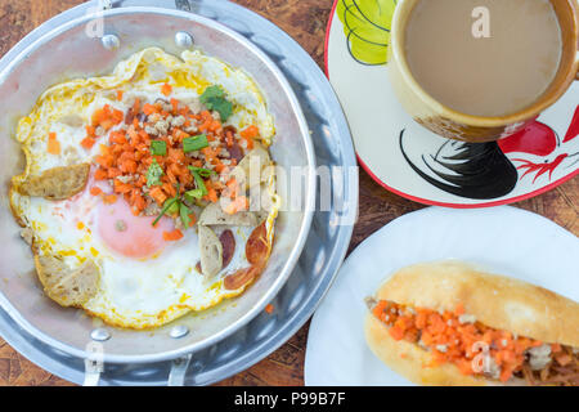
<question>How far off is the egg yolk seen at (130,231) from the fried egg seen at (113,228)?
Options: 1.9 centimetres | 0.9 centimetres | 4.2 centimetres | 9.0 centimetres</question>
<answer>0.9 centimetres</answer>
<question>What is the depth value of the egg yolk?
Options: 37.6 centimetres | 24.9 centimetres</question>
<answer>37.6 centimetres</answer>
<question>what's the real distance the surface at (319,121) to the surface at (420,238)
Options: 16.2 centimetres | 3.7 centimetres | 1.8 centimetres | 7.7 centimetres</question>
<answer>7.7 centimetres</answer>
<question>How far is the surface at (328,352) from the surface at (187,334)?
Options: 1.7 centimetres | 2.7 centimetres | 7.1 centimetres | 4.4 centimetres</question>
<answer>7.1 centimetres</answer>
<question>Depth reading at the fried egg?
Options: 37.7 centimetres | 17.3 centimetres | 25.5 centimetres</question>
<answer>37.7 centimetres</answer>
